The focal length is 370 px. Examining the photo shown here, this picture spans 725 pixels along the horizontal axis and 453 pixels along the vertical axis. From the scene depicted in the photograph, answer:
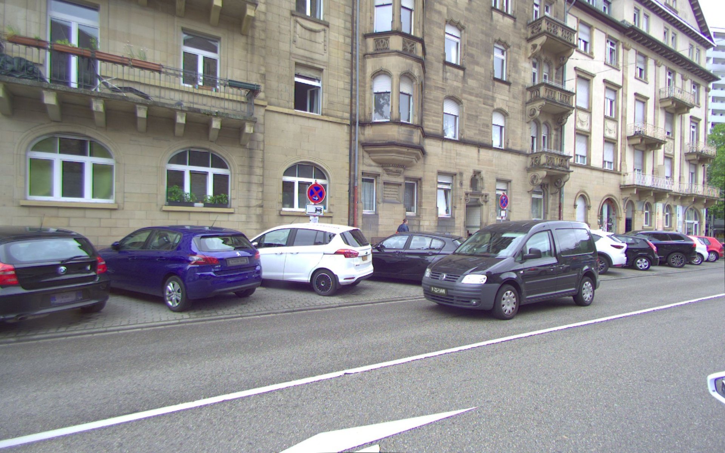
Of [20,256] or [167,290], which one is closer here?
[20,256]

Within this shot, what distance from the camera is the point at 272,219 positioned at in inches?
547

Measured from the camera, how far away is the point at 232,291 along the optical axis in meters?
8.20

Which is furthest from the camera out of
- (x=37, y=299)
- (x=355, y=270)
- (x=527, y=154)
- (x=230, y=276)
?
(x=527, y=154)

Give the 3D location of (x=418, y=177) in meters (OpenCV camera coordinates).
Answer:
(2.51, -2.36, 17.55)

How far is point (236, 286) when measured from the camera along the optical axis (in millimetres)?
7131

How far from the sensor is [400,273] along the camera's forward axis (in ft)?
33.2

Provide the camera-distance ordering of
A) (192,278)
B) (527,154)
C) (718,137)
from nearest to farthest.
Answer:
(192,278), (527,154), (718,137)

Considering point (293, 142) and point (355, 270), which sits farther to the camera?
point (293, 142)

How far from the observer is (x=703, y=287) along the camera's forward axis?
10.7m

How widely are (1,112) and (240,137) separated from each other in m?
5.99

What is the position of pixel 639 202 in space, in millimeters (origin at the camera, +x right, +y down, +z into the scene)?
(21189, -1977, 28766)

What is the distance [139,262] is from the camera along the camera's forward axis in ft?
23.2

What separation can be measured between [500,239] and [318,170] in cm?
882

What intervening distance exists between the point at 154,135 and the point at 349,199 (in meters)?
7.30

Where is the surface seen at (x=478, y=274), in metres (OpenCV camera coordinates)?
(2.15, 0.82, 7.05)

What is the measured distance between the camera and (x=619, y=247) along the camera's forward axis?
14.2 metres

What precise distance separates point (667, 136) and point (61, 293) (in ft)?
133

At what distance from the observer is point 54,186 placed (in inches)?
412

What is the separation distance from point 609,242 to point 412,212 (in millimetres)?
7972

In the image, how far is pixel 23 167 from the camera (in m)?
10.0

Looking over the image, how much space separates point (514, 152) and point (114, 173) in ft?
62.2

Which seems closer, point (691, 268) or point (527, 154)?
point (691, 268)
